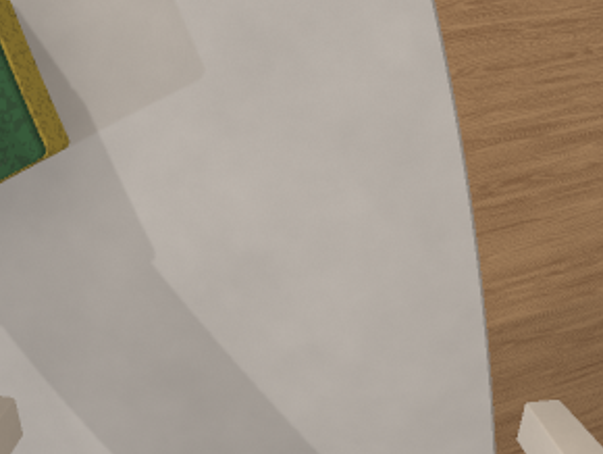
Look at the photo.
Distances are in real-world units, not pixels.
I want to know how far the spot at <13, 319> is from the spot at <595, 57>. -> The spot at <595, 57> lies at a distance from the spot at <13, 319> of about 106.3 centimeters.
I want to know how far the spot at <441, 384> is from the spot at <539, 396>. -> The spot at <539, 396> lies at a distance from the spot at <441, 384> of about 104.4 centimeters.
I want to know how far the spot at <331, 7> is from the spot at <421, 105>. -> The spot at <421, 105> lies at a distance from the spot at <331, 7> of about 5.3 centimeters.
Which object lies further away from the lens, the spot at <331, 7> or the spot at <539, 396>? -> Between the spot at <331, 7> and the spot at <539, 396>, the more distant from the lens is the spot at <539, 396>.
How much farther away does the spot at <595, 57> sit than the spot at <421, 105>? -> Along the optical axis, the spot at <595, 57> is offset behind the spot at <421, 105> by 72.9 centimeters.
